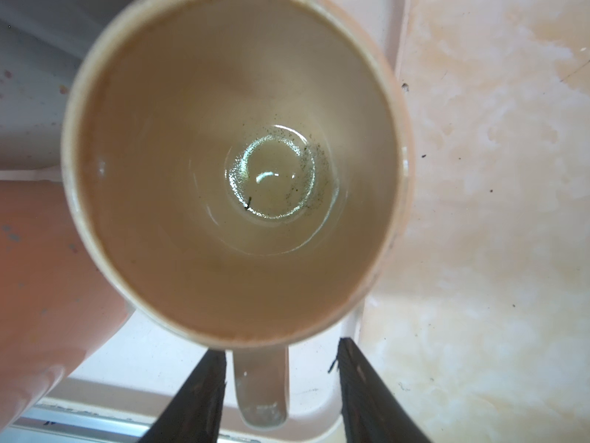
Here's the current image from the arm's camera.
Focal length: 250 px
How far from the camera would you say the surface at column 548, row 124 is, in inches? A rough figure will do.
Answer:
about 6 in
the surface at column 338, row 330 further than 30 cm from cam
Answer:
nope
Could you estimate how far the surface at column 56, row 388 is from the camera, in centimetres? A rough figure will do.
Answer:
about 17 cm
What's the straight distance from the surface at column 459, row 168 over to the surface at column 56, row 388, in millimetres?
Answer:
about 295 mm
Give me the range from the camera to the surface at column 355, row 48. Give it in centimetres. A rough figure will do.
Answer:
about 5 cm
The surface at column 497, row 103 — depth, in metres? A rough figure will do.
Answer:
about 0.14 m
